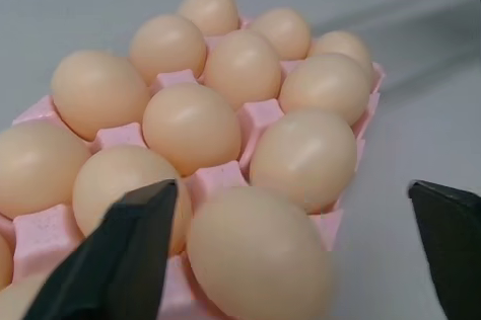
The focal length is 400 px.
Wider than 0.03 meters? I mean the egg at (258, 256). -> Yes.
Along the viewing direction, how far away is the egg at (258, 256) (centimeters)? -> The depth is 11.4 centimeters.
